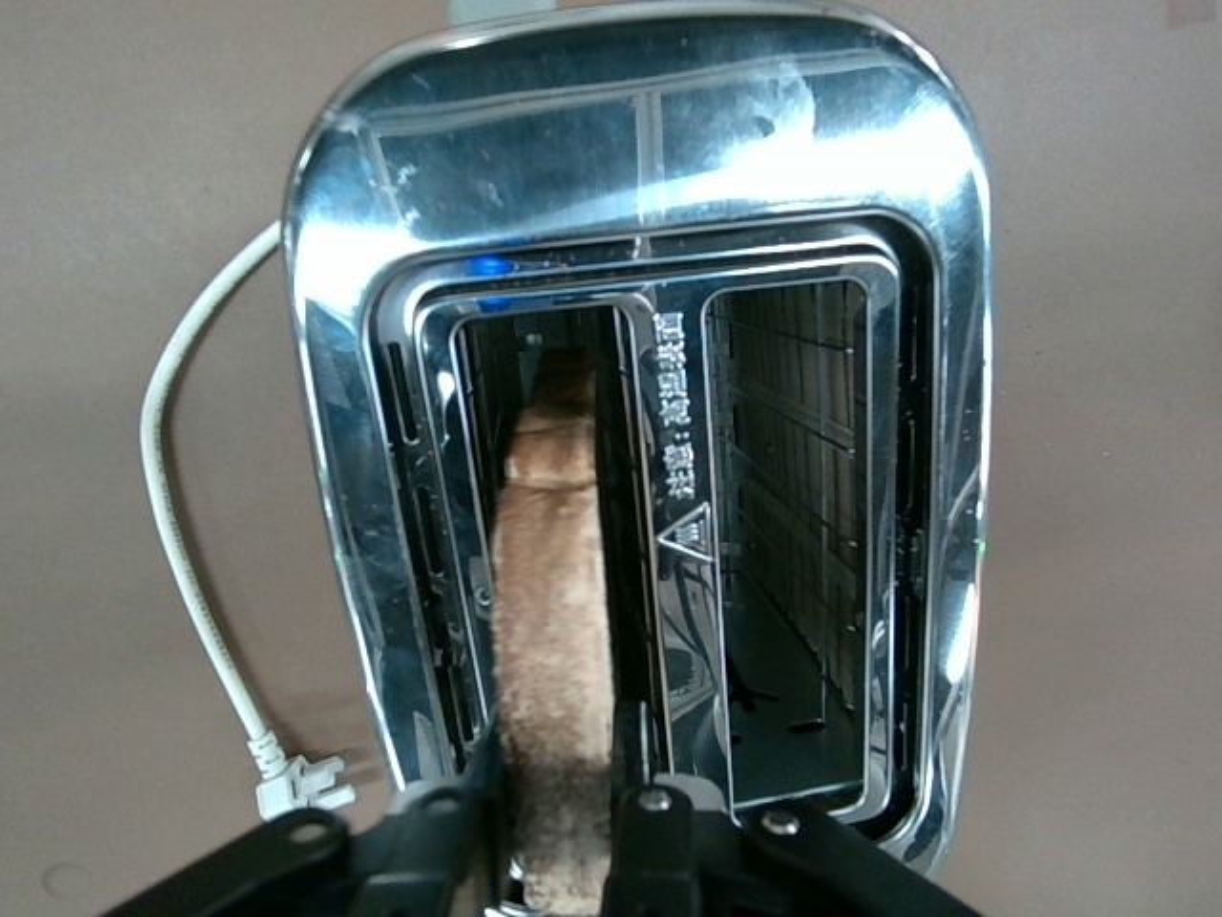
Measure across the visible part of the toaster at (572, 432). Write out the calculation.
Actual span ≈ 15.0 cm
Edge pixels: (311, 427), (987, 440)
Span in pixels = sqrt((987 - 311)^2 + (440 - 427)^2) = 676 px
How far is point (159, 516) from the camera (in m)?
0.326
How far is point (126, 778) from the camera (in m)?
0.365
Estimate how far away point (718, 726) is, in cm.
18.6
